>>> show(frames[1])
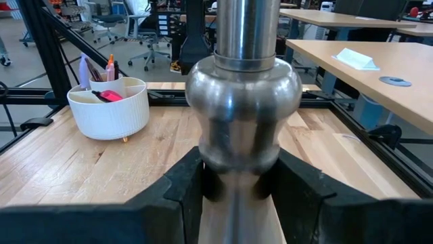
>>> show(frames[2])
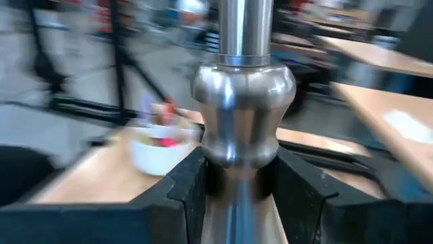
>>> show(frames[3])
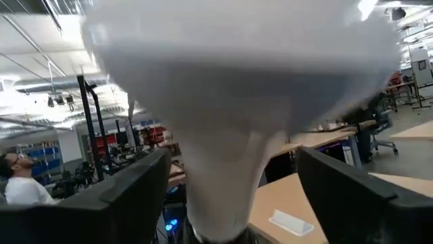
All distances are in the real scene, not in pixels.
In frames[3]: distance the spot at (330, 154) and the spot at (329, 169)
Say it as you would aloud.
two hundred eighty-two centimetres
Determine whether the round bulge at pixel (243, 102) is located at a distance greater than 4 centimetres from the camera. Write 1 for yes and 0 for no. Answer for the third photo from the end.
1
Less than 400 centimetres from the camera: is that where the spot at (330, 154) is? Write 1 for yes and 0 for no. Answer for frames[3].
1
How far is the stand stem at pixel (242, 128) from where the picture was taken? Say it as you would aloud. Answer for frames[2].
eight centimetres
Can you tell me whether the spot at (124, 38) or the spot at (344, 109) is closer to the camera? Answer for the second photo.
the spot at (124, 38)
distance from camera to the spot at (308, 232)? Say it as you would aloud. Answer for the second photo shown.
seven centimetres
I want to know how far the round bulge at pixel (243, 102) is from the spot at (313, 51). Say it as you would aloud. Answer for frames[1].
ninety-seven centimetres
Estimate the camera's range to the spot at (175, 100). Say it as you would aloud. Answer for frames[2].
two hundred seventy-seven centimetres
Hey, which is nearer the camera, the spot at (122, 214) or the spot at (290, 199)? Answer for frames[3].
the spot at (122, 214)
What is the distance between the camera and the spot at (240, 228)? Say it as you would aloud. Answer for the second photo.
nine centimetres
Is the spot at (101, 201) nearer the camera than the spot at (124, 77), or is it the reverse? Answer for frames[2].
the spot at (101, 201)
